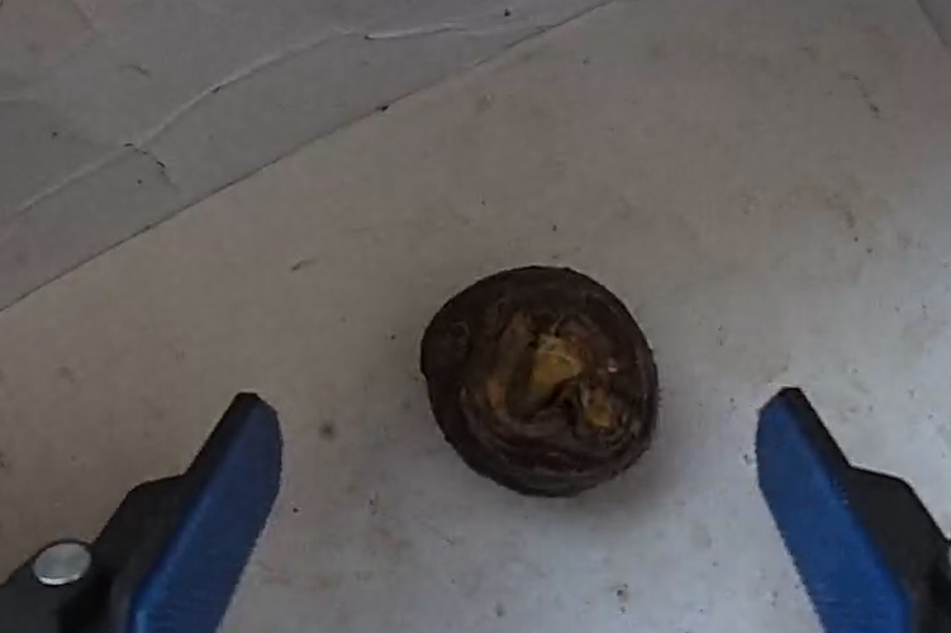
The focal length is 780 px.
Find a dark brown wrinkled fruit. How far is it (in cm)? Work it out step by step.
Location: (540, 413)
Edges: (493, 274), (591, 489)
Apparent size = √((591 - 493)² + (489 - 274)²) = 236 px
Real size ≈ 3.7 cm
Depth = focal length × real size / apparent size = 780 × 3.7 / 236 = 12.2 cm
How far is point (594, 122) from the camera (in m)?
0.15
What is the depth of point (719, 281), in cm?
14.4
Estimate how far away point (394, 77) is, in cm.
12.9
